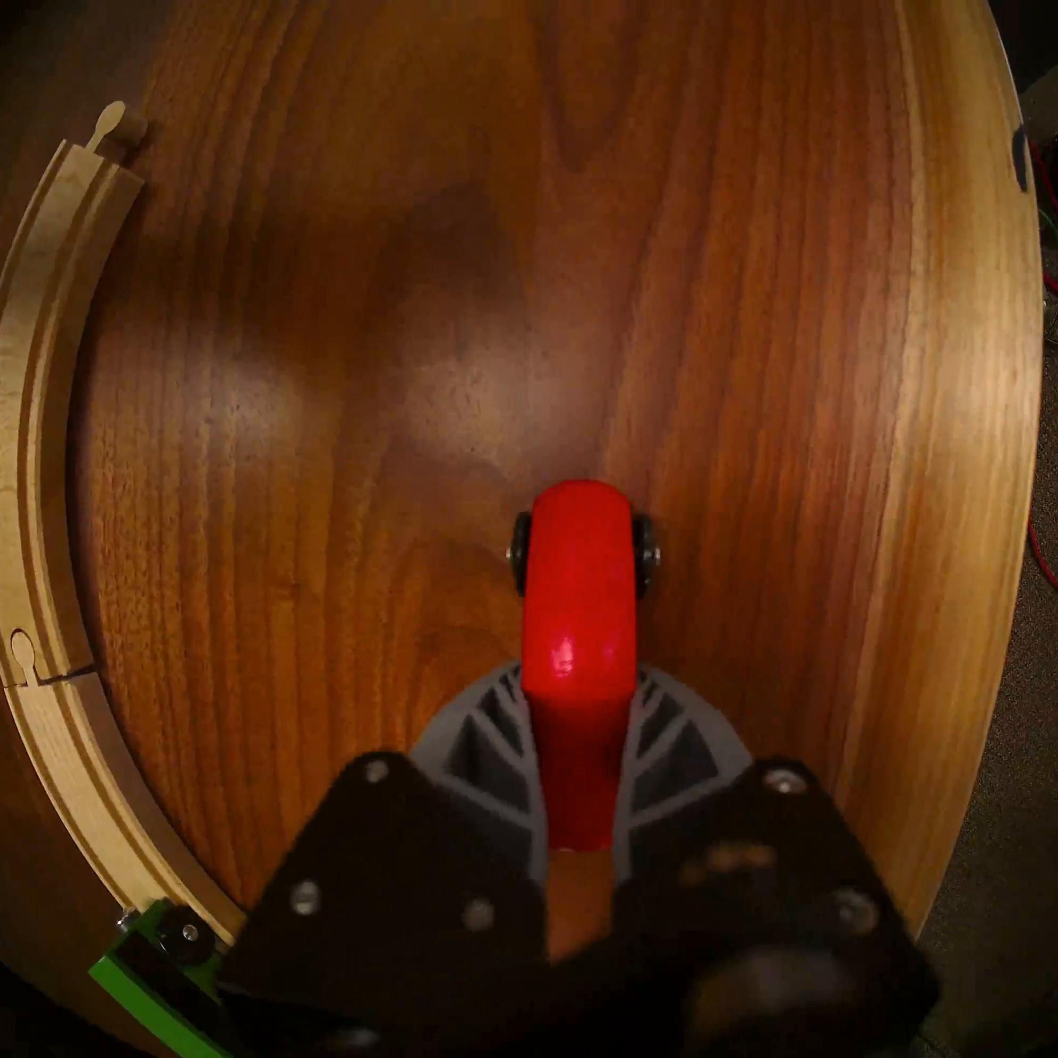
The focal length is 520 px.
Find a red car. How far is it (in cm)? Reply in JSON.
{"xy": [578, 591], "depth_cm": 10.1}
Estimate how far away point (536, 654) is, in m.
0.10
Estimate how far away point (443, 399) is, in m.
0.12
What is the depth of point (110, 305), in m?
0.12
